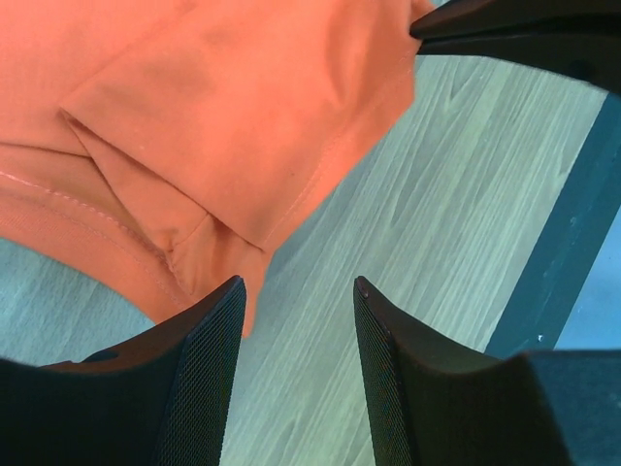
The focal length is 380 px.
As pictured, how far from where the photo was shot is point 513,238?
0.345 metres

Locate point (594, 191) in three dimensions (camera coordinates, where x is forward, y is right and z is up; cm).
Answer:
(40.6, 30.4, 5.0)

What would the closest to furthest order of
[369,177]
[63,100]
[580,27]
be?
[580,27], [63,100], [369,177]

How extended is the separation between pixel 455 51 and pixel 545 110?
233 millimetres

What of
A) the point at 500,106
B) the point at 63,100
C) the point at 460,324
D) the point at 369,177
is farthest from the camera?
the point at 460,324

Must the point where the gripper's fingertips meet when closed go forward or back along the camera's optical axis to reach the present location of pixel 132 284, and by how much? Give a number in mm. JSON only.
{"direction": "forward", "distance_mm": 29}

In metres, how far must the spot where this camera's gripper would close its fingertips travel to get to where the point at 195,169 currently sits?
0.067

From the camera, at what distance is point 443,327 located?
0.319m

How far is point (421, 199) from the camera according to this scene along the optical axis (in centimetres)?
27.2

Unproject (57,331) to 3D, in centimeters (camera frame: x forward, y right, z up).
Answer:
(17.0, -11.5, -4.2)

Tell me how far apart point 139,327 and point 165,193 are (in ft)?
0.236

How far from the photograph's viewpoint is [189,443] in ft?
0.273

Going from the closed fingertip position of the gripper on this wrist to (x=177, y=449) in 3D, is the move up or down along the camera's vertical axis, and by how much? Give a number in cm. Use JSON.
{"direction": "down", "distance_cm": 2.7}

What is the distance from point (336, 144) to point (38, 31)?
0.131 m

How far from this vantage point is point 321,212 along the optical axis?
23.1cm

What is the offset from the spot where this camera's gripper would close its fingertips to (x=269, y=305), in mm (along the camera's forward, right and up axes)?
(76, -20, -23)

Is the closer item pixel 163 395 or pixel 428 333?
pixel 163 395

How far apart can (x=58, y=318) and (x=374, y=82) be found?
0.593 feet

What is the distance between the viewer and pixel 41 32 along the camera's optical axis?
5.54 inches

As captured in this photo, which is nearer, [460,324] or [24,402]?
[24,402]

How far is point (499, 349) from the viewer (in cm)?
37.1

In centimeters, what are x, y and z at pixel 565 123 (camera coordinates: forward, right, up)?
(35.0, 23.5, 10.7)

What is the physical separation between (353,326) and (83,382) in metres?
0.229

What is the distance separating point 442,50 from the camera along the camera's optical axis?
0.157 meters

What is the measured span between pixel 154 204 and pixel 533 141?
317 mm

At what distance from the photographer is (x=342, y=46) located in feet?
0.582

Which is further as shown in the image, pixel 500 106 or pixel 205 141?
pixel 500 106
